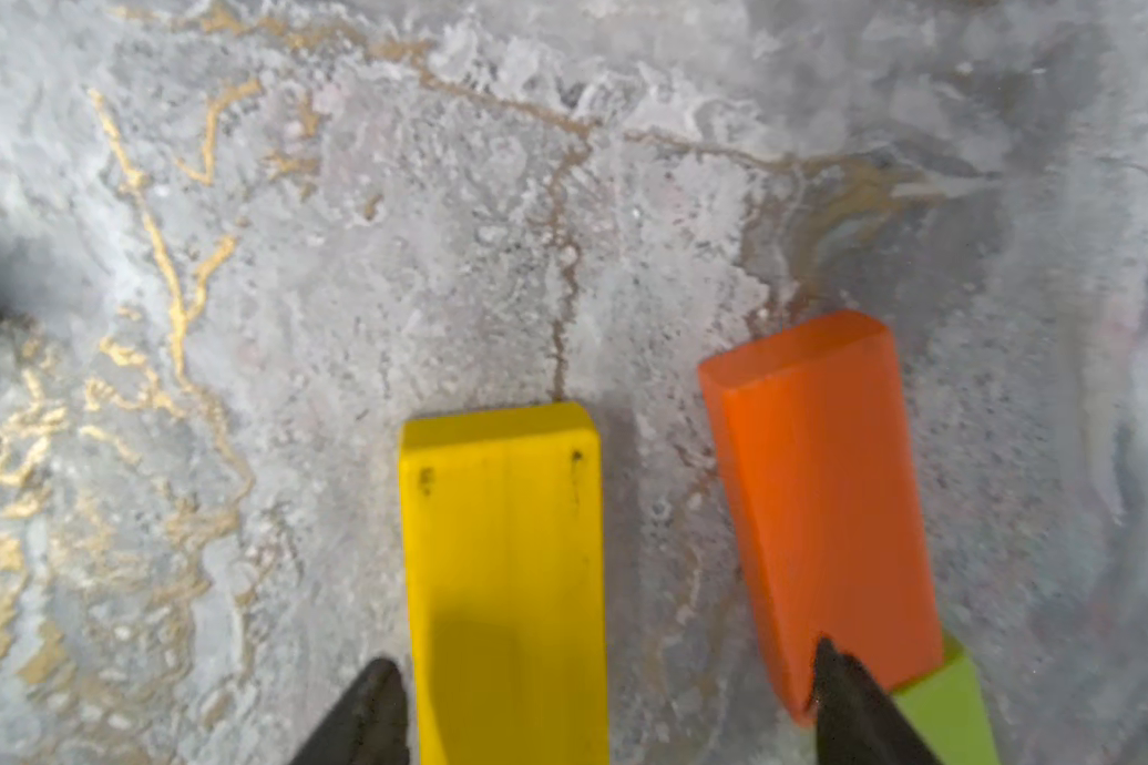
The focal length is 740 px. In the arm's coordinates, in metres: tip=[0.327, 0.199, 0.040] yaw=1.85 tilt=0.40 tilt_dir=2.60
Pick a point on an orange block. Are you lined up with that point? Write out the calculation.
Orange block: at (808, 415)
Where the gripper would land: (583, 608)
Gap right in the image ≈ 0.035 m
Gap up in the image ≈ 0.027 m
Image right, in the arm's axes = (cos(yaw), sin(yaw)) = (cos(1.85), sin(1.85)) = (-0.276, 0.961)
Image up, in the arm's axes = (-sin(yaw), cos(yaw)) = (-0.961, -0.276)
Move = gap right × image right + gap up × image up = 0.035 × (-0.276, 0.961) + 0.027 × (-0.961, -0.276) = (-0.036, 0.026) m
New position = tip + move = (0.327, 0.199) + (-0.036, 0.026) = (0.291, 0.225) m
Length of the move = √((-0.036)² + 0.026²) = 0.044 m
Lined up (within 0.02 m)? 0.044 ≥ 0.02, so no
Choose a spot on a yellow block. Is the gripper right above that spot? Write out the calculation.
Yellow block: at (498, 475)
Where the gripper would land: (583, 608)
Gap right in the image ≈ -0.013 m
Gap up in the image ≈ 0.021 m
Image right, in the arm's axes = (cos(yaw), sin(yaw)) = (cos(1.85), sin(1.85)) = (-0.276, 0.961)
Image up, in the arm's axes = (-sin(yaw), cos(yaw)) = (-0.961, -0.276)
Move = gap right × image right + gap up × image up = -0.013 × (-0.276, 0.961) + 0.021 × (-0.961, -0.276) = (-0.017, -0.018) m
New position = tip + move = (0.327, 0.199) + (-0.017, -0.018) = (0.310, 0.181) m
Length of the move = √((-0.017)² + (-0.018)²) = 0.025 m
Lined up (within 0.02 m)? 0.025 ≥ 0.02, so no
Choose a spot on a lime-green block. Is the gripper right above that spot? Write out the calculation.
Lime-green block: at (941, 701)
Where the gripper would land: (583, 608)
Gap right in the image ≈ 0.064 m
Gap up in the image ≈ -0.025 m
Image right, in the arm's axes = (cos(yaw), sin(yaw)) = (cos(1.85), sin(1.85)) = (-0.276, 0.961)
Image up, in the arm's axes = (-sin(yaw), cos(yaw)) = (-0.961, -0.276)
Move = gap right × image right + gap up × image up = 0.064 × (-0.276, 0.961) + (-0.025) × (-0.961, -0.276) = (0.006, 0.068) m
New position = tip + move = (0.327, 0.199) + (0.006, 0.068) = (0.333, 0.267) m
Length of the move = √(0.006² + 0.068²) = 0.068 m
Lined up (within 0.02 m)? 0.068 ≥ 0.02, so no
